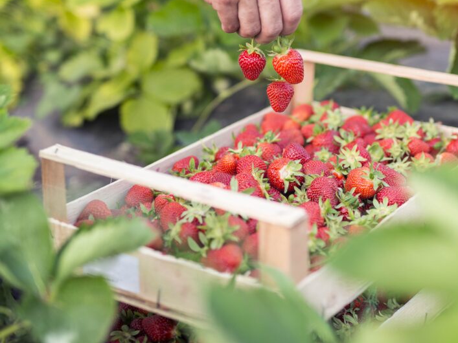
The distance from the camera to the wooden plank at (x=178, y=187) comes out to 105.0 centimeters.
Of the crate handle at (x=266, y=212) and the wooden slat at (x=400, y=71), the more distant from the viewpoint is the wooden slat.
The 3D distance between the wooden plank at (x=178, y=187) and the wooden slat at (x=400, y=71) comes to 53.7 centimeters.
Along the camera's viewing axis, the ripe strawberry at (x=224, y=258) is 109.0 centimeters out.
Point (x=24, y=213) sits 103.3 centimeters from the camera.
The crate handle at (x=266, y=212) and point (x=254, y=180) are 23.7 centimeters apart.
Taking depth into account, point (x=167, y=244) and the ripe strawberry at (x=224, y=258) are 7.9 centimeters apart.
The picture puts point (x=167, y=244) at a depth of 114.0 centimeters.
